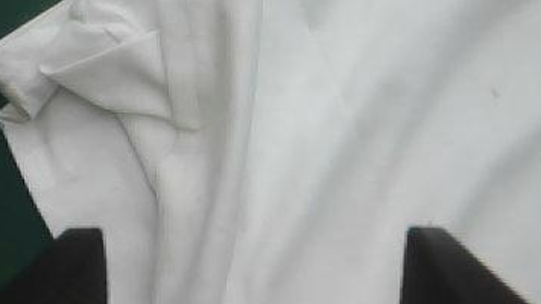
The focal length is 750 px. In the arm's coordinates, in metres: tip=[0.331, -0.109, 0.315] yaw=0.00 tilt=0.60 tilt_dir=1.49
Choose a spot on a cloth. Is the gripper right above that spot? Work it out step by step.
Cloth: pixel (458, 60)
Going straight down, the gripper lands at: (234, 269)
Offset right in the image ≈ 0.113 m
Offset up in the image ≈ 0.097 m
Image right, in the arm's axes = (cos(yaw), sin(yaw)) = (cos(0.00), sin(0.00)) = (1.000, 0.000)
Image up, in the arm's axes = (-sin(yaw), cos(yaw)) = (0.000, 1.000)
Move = offset right × image right + offset up × image up = 0.113 × (1.000, 0.000) + 0.097 × (0.000, 1.000) = (0.113, 0.097) m
Goal = tip + move = (0.331, -0.109) + (0.113, 0.097) = (0.444, -0.012) m
Distance to move = √(0.113² + 0.097²) = 0.149 m
Lined up (within 0.02 m)? 0.149 ≥ 0.02, so no
